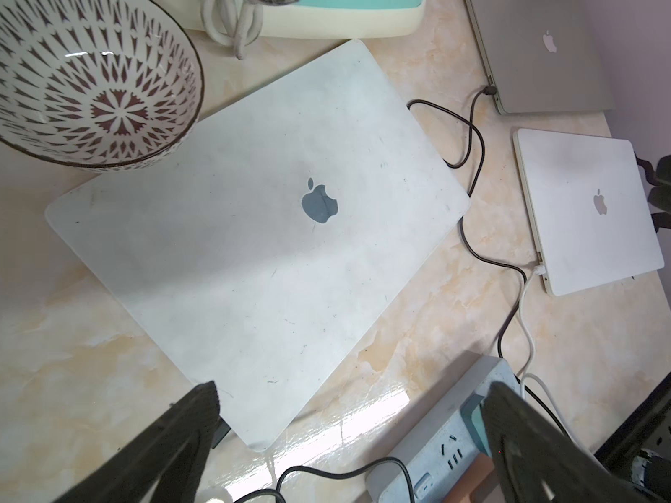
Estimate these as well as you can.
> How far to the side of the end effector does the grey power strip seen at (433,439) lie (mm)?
I'd say 74 mm to the right.
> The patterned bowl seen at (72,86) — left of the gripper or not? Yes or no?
yes
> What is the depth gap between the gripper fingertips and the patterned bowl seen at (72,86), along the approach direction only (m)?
The patterned bowl seen at (72,86): 0.144 m.
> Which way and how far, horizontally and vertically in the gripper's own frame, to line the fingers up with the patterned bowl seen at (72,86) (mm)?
The gripper should go 178 mm to the left and 91 mm up.
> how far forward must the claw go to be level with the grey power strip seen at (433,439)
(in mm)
Close to 79 mm.
